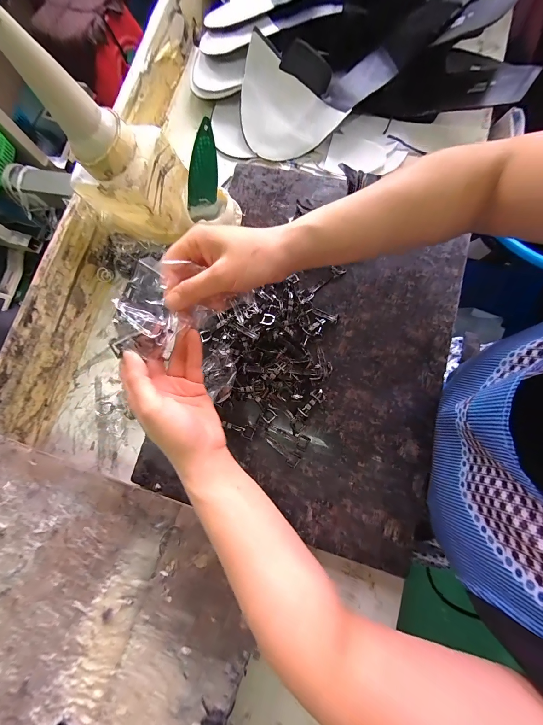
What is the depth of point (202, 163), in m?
0.350
